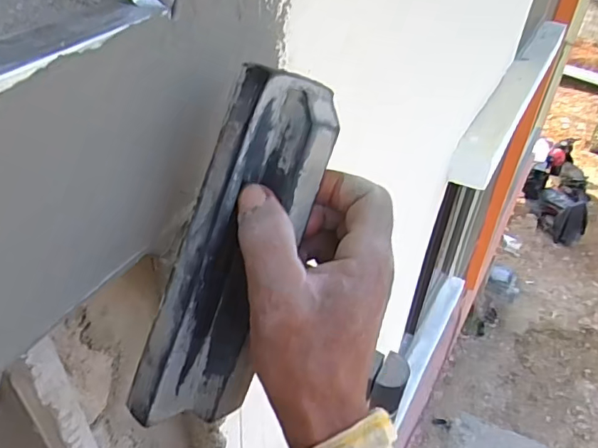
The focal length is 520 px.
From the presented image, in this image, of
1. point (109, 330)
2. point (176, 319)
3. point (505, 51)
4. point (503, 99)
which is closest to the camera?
point (176, 319)

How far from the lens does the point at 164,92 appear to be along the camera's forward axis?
0.252m

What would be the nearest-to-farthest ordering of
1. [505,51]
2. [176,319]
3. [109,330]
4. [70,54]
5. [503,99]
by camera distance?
[70,54]
[176,319]
[109,330]
[503,99]
[505,51]

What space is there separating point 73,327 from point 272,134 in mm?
196

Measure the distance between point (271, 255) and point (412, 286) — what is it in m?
1.250

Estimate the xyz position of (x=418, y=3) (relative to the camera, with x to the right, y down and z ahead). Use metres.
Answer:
(0.401, -0.736, 1.728)

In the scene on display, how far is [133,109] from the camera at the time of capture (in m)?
0.238

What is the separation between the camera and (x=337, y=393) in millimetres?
243

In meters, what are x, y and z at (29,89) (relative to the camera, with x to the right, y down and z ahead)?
(-0.097, -0.048, 0.186)

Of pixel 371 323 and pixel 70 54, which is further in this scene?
pixel 371 323

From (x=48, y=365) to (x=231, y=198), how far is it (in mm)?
161

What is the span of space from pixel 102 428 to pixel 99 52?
1.063ft

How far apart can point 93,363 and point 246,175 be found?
0.677ft

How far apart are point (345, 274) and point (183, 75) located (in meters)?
0.128

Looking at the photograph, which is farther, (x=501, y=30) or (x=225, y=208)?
(x=501, y=30)

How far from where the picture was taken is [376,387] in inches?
46.32

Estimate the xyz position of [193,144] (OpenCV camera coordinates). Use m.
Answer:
(-0.058, -0.044, 0.285)

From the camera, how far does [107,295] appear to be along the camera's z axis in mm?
358

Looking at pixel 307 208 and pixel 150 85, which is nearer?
pixel 150 85

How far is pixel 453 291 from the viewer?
2558 millimetres

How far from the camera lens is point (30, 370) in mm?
297

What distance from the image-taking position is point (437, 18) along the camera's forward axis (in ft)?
5.581

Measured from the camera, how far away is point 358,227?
266mm
